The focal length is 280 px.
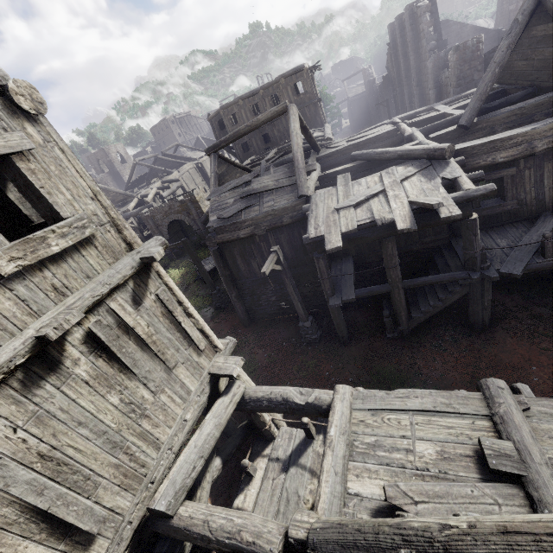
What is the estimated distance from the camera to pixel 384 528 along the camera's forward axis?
241cm

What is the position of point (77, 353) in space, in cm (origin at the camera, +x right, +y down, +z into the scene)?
(-270, 105, 374)

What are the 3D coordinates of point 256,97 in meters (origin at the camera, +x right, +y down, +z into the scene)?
(-1.95, -17.18, 26.50)

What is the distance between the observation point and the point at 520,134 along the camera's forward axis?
8359mm

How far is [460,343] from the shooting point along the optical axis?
9.61m

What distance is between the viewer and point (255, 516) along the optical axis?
355 cm

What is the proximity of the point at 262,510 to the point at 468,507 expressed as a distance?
15.7 ft

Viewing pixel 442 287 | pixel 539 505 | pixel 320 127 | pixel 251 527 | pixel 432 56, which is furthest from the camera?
pixel 320 127

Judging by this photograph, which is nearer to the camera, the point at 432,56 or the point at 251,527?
the point at 251,527

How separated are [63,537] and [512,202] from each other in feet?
43.9

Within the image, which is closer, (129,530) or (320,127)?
(129,530)

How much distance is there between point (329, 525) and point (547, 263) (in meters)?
9.41

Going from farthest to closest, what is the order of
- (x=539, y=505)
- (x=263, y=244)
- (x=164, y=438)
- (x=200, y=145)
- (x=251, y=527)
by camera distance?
(x=200, y=145)
(x=263, y=244)
(x=164, y=438)
(x=251, y=527)
(x=539, y=505)

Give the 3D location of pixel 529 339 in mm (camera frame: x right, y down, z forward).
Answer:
(8119, 2013, 8883)

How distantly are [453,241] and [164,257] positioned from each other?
80.8 ft

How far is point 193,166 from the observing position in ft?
131

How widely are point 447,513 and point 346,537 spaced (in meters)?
1.18

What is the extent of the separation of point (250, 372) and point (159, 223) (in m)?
18.9

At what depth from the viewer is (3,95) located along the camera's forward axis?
11.5ft

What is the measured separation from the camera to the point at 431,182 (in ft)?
27.0

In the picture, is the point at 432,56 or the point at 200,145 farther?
the point at 200,145

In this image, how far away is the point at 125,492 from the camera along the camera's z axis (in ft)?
13.1

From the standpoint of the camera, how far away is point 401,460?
144 inches
